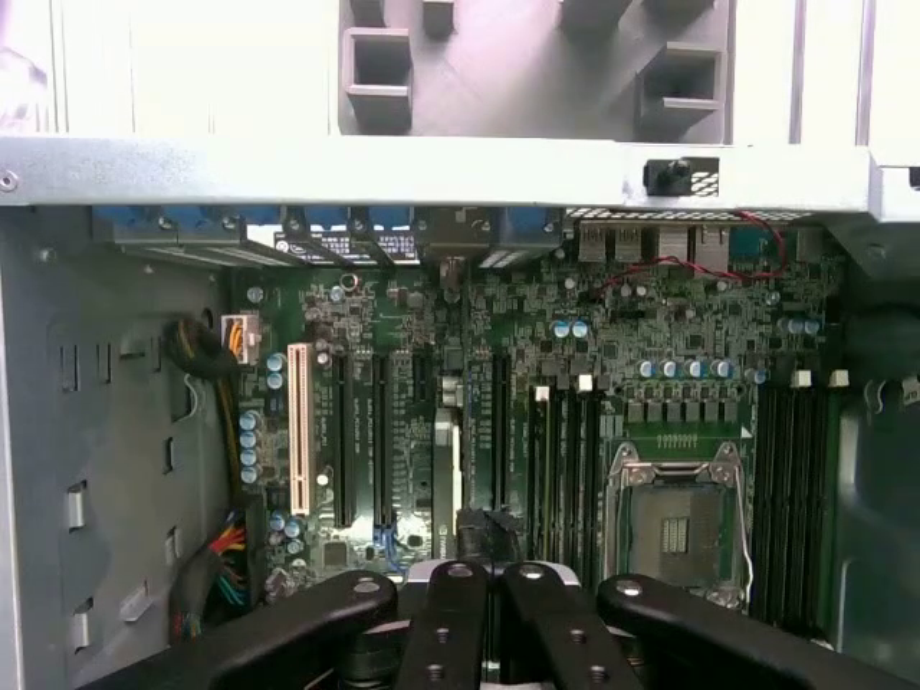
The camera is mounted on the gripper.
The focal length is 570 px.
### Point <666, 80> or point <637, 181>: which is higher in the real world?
Point <637, 181>.

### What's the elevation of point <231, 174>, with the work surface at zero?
Roughly 15.6cm.

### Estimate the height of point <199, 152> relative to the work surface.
Roughly 15.6cm.

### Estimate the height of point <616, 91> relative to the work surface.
Roughly 0.0cm.

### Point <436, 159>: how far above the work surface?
Roughly 15.8cm.

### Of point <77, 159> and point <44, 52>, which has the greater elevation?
Point <77, 159>.

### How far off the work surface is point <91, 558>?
Roughly 10.7cm.

